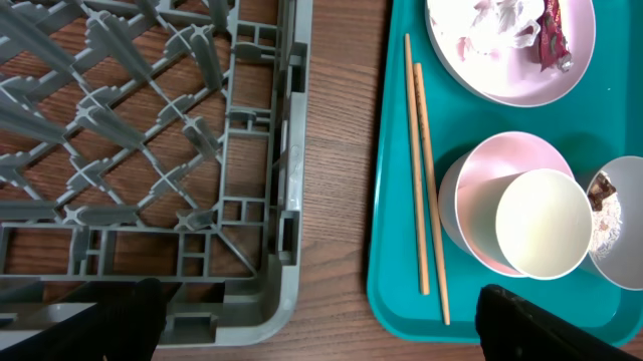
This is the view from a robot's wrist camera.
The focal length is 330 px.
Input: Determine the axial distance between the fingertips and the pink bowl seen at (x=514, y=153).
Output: 0.199 meters
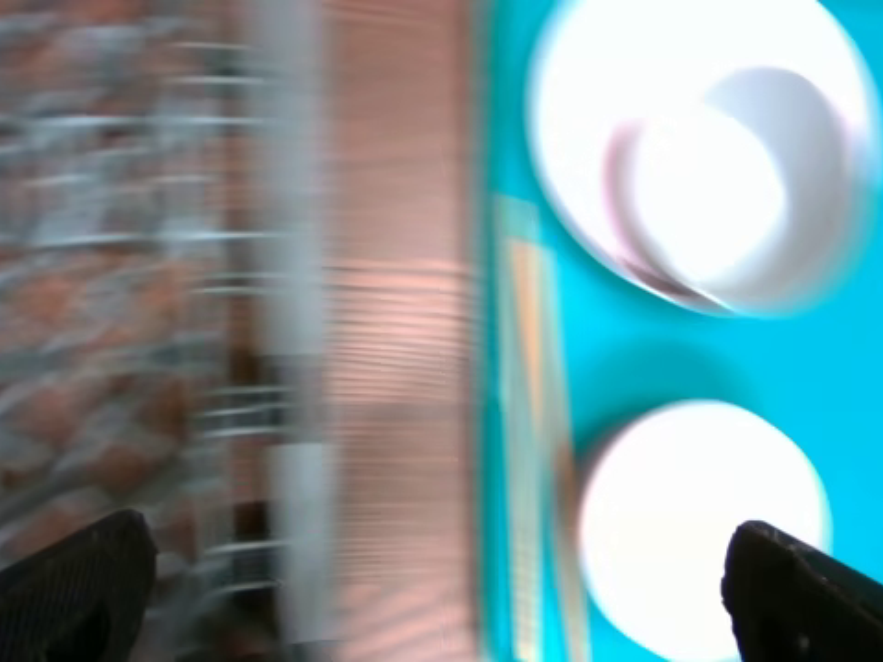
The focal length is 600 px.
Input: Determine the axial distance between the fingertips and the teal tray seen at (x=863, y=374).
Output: 0.235 meters
